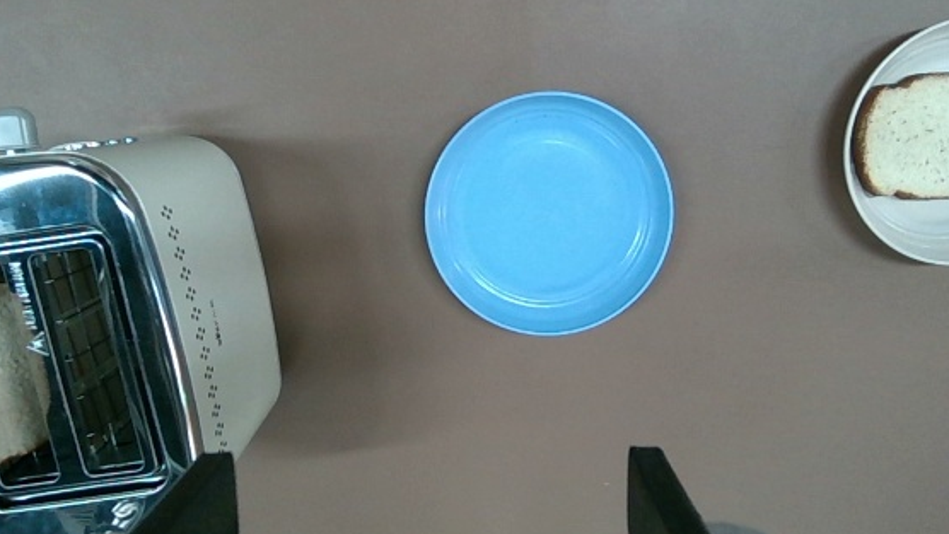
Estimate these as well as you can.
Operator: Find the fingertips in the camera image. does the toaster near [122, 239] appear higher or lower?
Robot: Higher
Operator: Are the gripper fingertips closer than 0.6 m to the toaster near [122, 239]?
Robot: Yes
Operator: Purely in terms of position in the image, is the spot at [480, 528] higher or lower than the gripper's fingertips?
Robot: Lower
